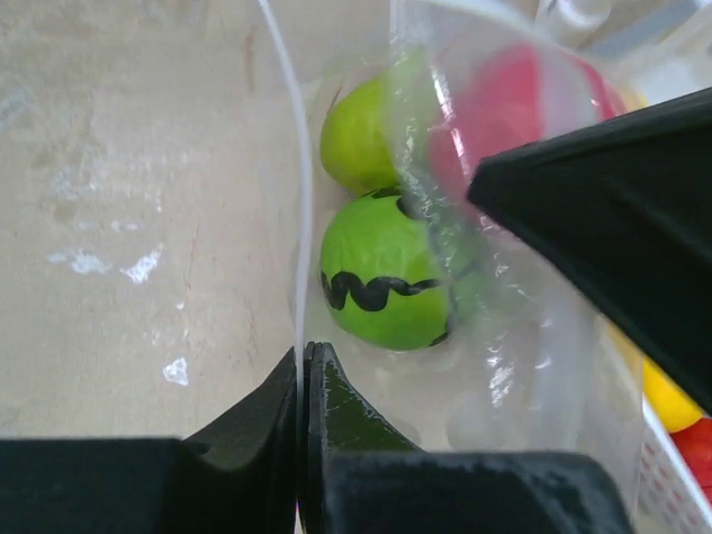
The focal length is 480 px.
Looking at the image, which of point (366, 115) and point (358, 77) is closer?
point (366, 115)

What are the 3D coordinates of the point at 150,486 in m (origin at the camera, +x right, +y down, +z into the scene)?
(-0.013, 0.014, 0.030)

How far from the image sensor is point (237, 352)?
308 mm

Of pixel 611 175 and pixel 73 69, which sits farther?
pixel 73 69

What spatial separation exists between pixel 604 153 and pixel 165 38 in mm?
310

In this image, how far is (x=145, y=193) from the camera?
31.0cm

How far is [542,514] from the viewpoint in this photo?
0.030 metres

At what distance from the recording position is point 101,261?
0.996 feet

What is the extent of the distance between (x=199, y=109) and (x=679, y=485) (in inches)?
13.83

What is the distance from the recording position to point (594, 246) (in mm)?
111

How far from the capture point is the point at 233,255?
12.30 inches

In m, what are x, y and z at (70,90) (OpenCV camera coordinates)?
(-0.189, -0.117, 0.310)

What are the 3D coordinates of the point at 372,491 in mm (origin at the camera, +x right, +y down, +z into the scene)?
(1, 14, 31)

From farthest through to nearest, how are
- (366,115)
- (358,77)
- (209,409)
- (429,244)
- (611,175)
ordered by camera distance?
(358,77)
(209,409)
(366,115)
(429,244)
(611,175)

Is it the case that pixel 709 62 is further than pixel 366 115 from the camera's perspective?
Yes

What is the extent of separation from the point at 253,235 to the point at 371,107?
0.394 ft

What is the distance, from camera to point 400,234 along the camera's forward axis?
0.211 m

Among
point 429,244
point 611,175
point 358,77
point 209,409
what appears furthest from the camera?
point 358,77

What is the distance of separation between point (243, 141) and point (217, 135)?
17 mm

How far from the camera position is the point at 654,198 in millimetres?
98

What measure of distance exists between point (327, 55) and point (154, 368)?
23.7cm

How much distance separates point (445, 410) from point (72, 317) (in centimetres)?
24.8

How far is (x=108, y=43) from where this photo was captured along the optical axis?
315mm
